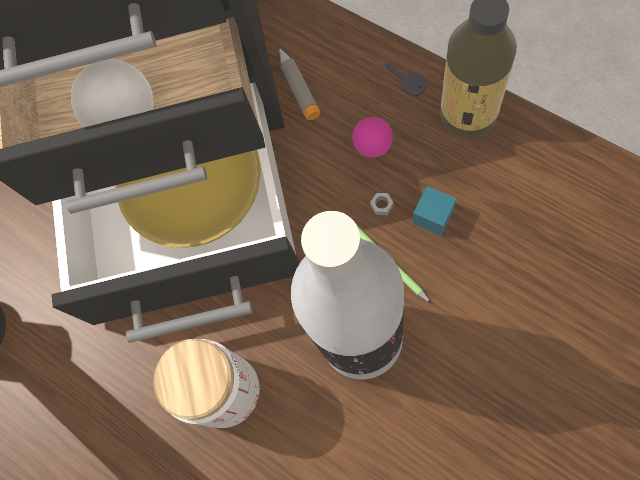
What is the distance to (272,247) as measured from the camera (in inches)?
22.31

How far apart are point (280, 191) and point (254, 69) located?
0.119 m

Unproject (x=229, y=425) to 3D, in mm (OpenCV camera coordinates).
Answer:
(-80, 164, 598)

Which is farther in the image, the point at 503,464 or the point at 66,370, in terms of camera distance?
the point at 66,370

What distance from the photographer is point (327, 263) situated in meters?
0.340

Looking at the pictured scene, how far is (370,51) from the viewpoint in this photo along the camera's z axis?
72.1cm

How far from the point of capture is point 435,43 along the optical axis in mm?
1438

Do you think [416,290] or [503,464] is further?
[416,290]

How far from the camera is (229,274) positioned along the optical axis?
594 millimetres

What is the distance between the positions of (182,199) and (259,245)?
144 mm

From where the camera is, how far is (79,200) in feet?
1.749

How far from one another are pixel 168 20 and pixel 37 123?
7.58 inches

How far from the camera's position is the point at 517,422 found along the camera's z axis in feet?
1.939

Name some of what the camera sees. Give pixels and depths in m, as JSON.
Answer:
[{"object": "key", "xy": [410, 81], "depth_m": 0.701}, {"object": "ball", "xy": [109, 92], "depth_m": 0.539}]

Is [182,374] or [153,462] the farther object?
[153,462]

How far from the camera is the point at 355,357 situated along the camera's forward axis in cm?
48.2

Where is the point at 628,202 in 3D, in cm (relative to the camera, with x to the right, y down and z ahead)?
(29.2, -3.5, 64.0)

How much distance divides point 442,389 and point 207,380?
0.215 meters
